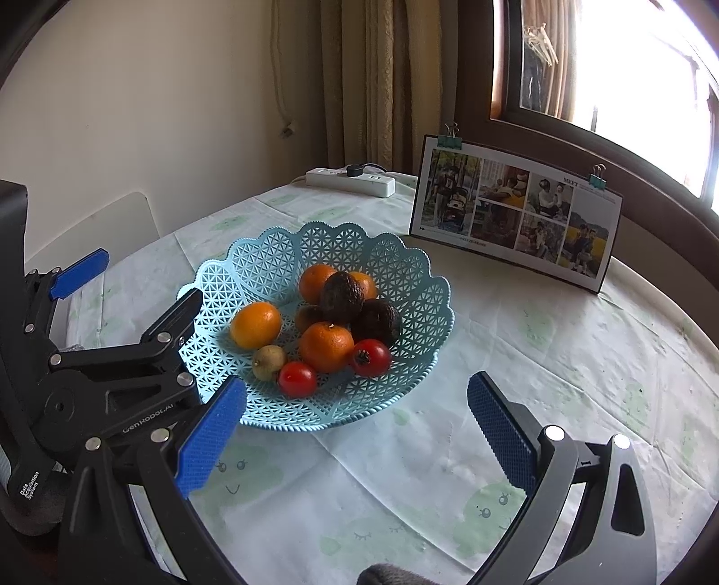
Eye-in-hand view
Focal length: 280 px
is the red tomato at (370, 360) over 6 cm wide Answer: No.
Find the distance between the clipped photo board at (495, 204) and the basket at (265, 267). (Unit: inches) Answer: 11.3
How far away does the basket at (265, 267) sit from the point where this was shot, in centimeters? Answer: 26.9
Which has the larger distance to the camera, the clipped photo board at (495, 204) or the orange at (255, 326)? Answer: clipped photo board
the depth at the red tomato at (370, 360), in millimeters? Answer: 178
